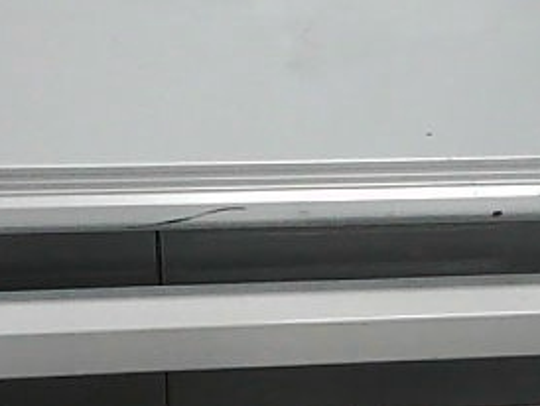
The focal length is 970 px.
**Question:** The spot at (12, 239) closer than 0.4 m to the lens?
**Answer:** yes

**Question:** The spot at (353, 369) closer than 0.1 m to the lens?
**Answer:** no

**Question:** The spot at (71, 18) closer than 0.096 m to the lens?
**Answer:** no

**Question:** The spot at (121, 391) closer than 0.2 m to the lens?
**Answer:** no

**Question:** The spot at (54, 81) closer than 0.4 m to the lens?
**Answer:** yes

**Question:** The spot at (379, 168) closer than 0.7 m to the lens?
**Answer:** yes

